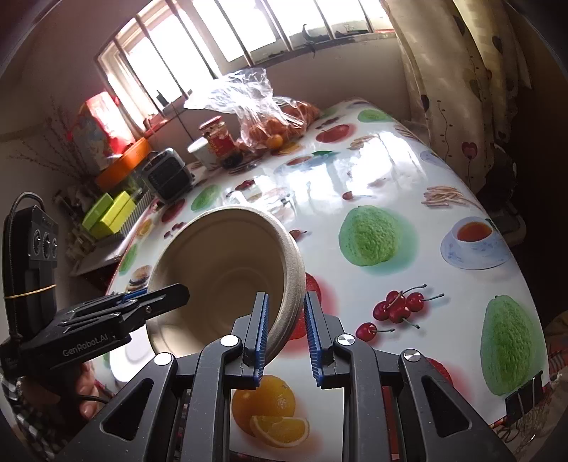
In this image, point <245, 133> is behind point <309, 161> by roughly 112 mm.
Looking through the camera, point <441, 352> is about 126 mm away.
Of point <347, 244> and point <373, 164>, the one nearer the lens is point <347, 244>.
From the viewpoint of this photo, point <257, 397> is 166 mm away.
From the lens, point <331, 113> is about 533 mm away.
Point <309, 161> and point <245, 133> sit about 223 mm from each other.
